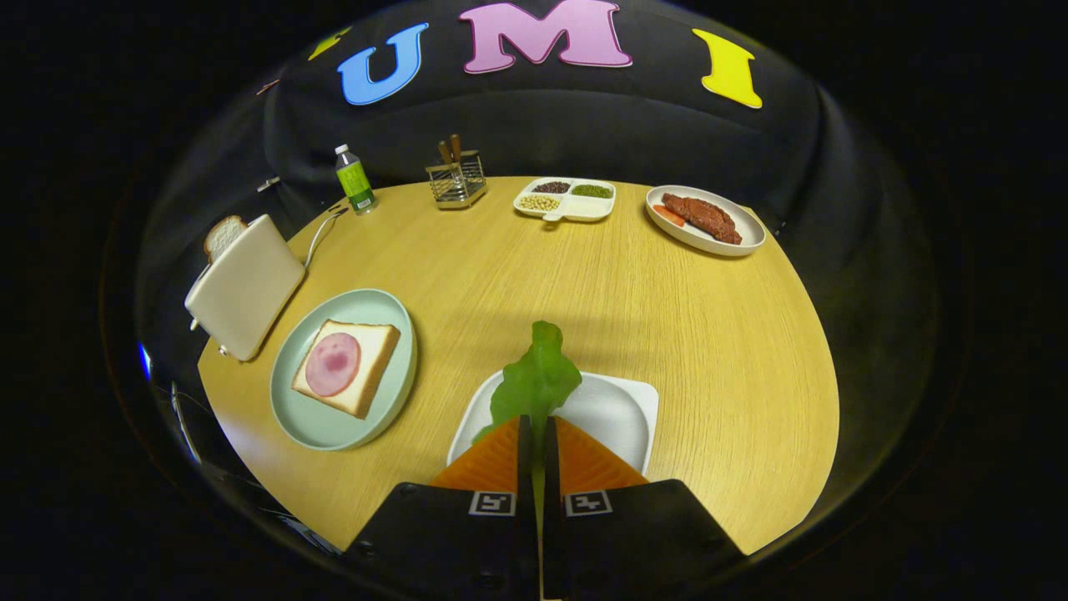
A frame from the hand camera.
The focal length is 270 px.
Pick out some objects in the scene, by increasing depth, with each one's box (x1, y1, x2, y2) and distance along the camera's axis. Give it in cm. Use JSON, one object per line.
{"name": "white plate", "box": [446, 371, 658, 475], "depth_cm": 19.1}
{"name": "pink ham slice", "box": [305, 332, 360, 396], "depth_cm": 20.8}
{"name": "bread slice", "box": [291, 320, 400, 419], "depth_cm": 23.2}
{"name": "white plate", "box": [646, 185, 767, 256], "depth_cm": 32.3}
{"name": "brown cooked meat", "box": [662, 193, 741, 245], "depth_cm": 33.6}
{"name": "white plate", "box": [513, 177, 617, 222], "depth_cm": 39.3}
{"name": "green bottle", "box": [335, 144, 376, 214], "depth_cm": 41.7}
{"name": "metal wire basket", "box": [425, 149, 486, 210], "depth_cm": 42.8}

